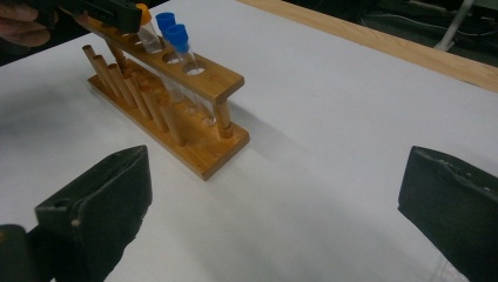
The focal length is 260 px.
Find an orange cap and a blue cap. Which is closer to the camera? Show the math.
Orange cap: at (146, 14), depth ≈ 22.6 cm
Blue cap: at (176, 35), depth ≈ 20.3 cm
Comparison: 20.3 < 22.6
Closer: blue cap
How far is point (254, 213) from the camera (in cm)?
22.8
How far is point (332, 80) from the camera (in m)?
0.34
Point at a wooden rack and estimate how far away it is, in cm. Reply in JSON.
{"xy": [202, 143], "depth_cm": 26.4}
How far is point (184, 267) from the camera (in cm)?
20.1
